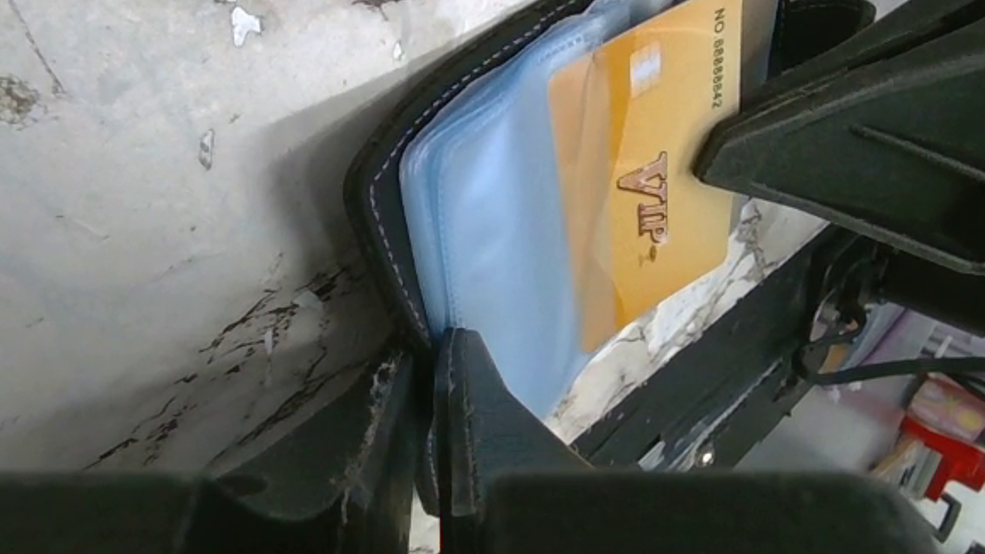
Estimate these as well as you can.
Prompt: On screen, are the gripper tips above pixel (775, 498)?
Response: Yes.

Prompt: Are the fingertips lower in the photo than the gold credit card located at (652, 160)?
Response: Yes.

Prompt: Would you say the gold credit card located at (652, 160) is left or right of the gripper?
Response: The side of the gripper that the gold credit card located at (652, 160) is on is the right.

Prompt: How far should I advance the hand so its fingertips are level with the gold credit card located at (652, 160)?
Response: Measured along the approach axis, the fingertips are short of the gold credit card located at (652, 160) by 47 mm.

